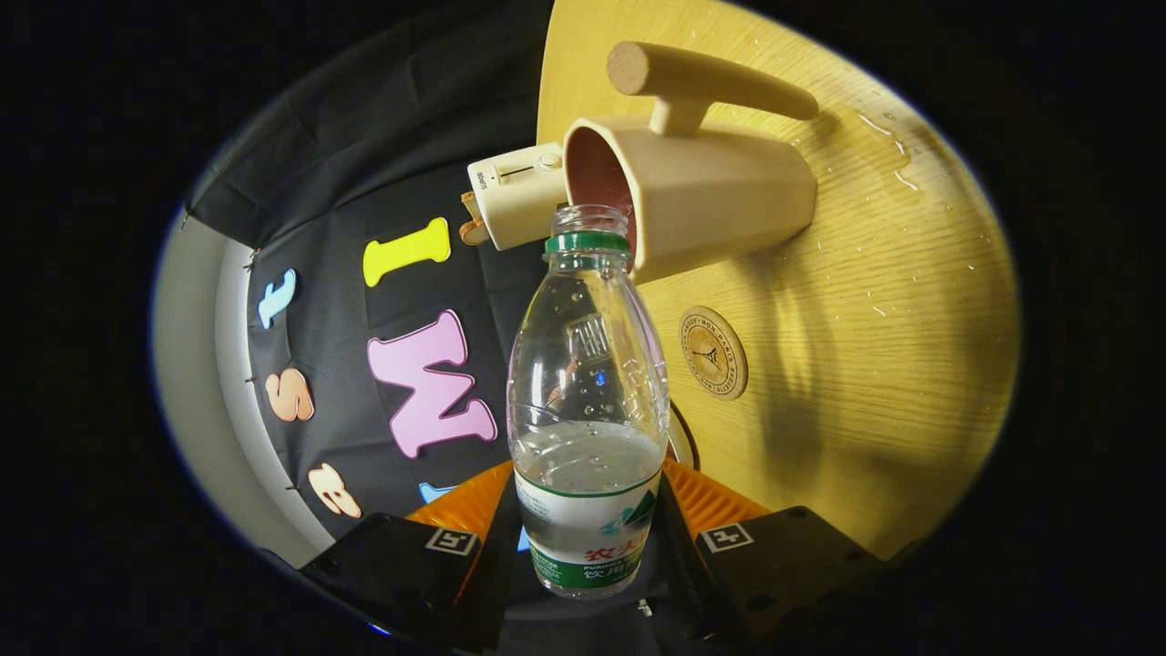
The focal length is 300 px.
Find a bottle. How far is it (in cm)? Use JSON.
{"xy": [588, 374], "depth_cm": 9.4}
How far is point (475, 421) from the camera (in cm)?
62.4
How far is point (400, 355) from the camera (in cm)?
60.9
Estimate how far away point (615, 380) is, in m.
0.095
